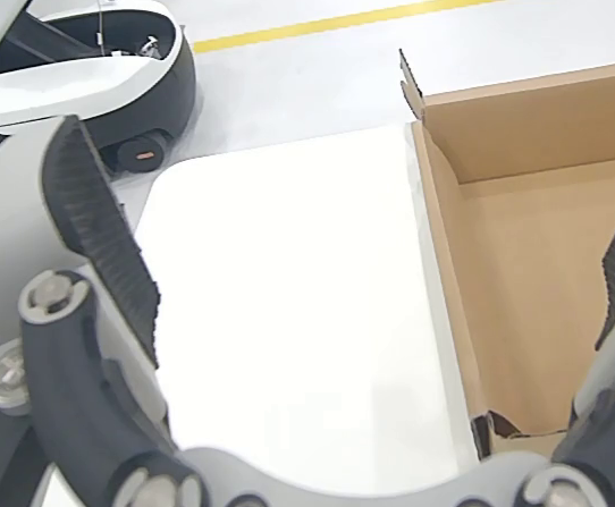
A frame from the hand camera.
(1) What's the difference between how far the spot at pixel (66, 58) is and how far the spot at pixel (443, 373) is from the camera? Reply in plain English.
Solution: The spot at pixel (66, 58) is 4.0 ft farther back.
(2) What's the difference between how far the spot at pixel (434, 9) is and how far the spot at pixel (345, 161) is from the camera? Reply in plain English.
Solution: The spot at pixel (434, 9) is 4.7 ft farther back.
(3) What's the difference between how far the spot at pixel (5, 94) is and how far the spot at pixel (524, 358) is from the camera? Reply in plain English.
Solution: The spot at pixel (5, 94) is 3.7 ft farther back.
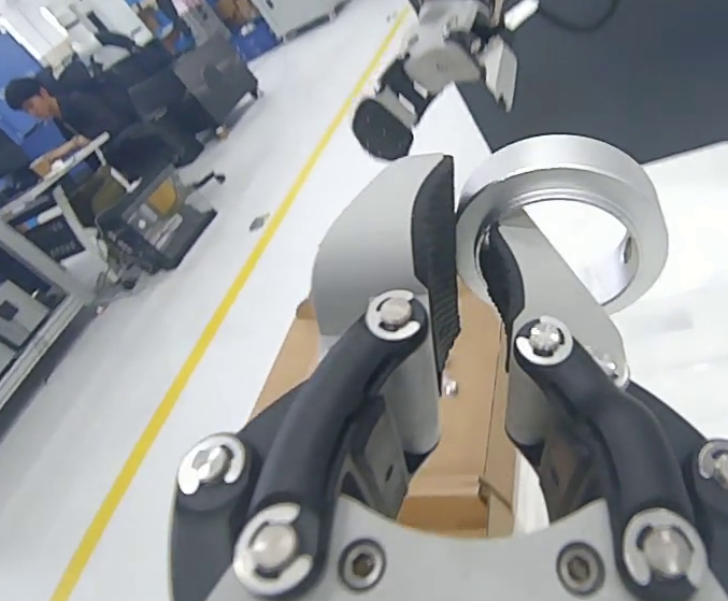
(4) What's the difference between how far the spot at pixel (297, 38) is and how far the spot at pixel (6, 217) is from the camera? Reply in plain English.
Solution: The spot at pixel (297, 38) is 9.5 ft farther back.
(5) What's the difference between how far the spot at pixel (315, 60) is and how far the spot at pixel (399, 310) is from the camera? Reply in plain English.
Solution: The spot at pixel (315, 60) is 15.7 ft farther back.
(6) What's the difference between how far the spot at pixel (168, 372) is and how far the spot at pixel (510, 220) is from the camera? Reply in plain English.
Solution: The spot at pixel (168, 372) is 7.7 ft farther back.
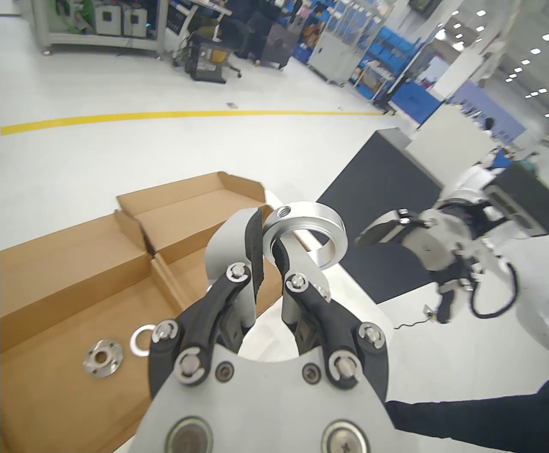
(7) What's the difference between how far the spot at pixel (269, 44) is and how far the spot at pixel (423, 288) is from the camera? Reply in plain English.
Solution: The spot at pixel (269, 44) is 4.9 ft farther back.
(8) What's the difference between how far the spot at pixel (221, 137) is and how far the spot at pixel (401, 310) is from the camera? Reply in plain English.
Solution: The spot at pixel (221, 137) is 1.2 ft farther back.
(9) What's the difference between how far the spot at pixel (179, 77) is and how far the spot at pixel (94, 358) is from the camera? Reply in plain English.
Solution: The spot at pixel (179, 77) is 6.6 ft farther back.
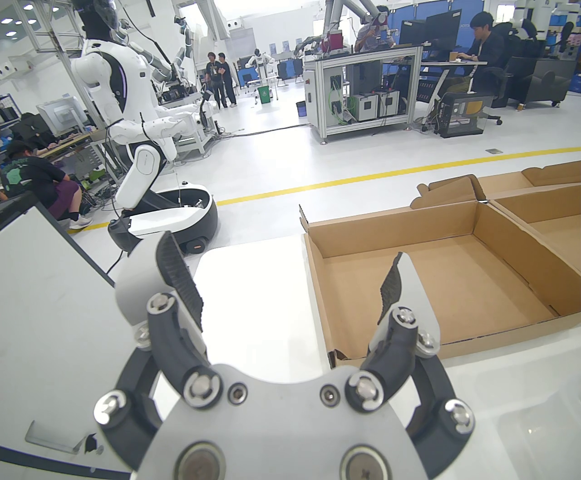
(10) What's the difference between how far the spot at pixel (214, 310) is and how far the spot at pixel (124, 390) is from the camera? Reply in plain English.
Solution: The spot at pixel (214, 310) is 1.0 ft farther back.
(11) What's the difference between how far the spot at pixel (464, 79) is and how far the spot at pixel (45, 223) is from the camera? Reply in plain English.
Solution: The spot at pixel (464, 79) is 6.5 ft farther back.
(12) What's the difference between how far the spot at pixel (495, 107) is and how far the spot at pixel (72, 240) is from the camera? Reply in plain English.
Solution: The spot at pixel (495, 107) is 8.4 ft farther back.
